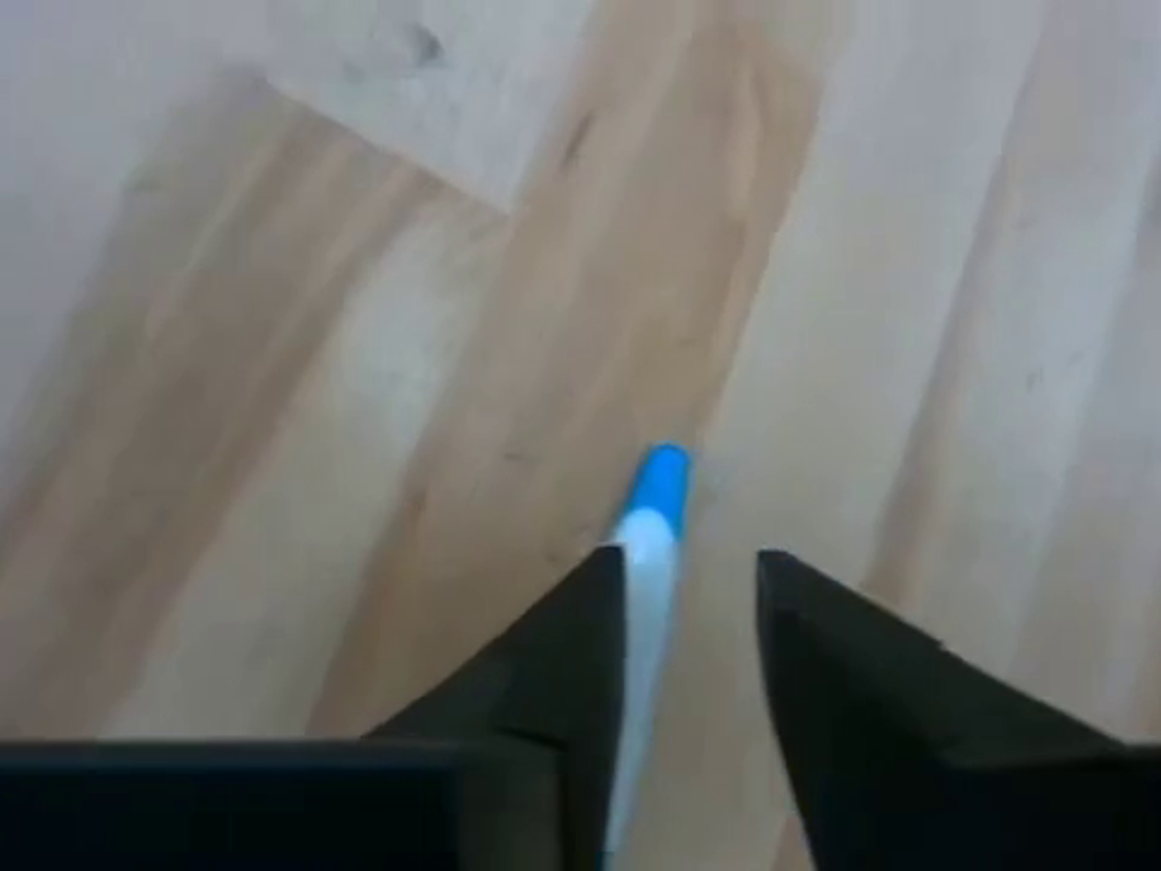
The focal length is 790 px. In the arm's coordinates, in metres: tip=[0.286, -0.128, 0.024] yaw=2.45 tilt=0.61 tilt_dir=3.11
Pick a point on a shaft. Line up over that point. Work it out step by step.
Shaft: pixel (644, 581)
Going straight down, the gripper lands at: (640, 566)
Error right in the picture ~ 0.001 m
Error up in the picture ~ -0.003 m
Picture right, in the arm's axes = (cos(yaw), sin(yaw)) = (cos(2.45), sin(2.45)) = (-0.770, 0.638)
Picture up, in the arm's axes = (-sin(yaw), cos(yaw)) = (-0.638, -0.770)
Move = error right * picture right + error up * picture up = 0.001 * (-0.770, 0.638) + (-0.003) * (-0.638, -0.770) = (0.001, 0.003) m
Goal = tip + move = (0.286, -0.128) + (0.001, 0.003) = (0.287, -0.125) m
Length of the move = sqrt(0.001**2 + 0.003**2) = 0.003 m
Lined up to begin with (within 0.02 m)? 0.003 < 0.02, so yes
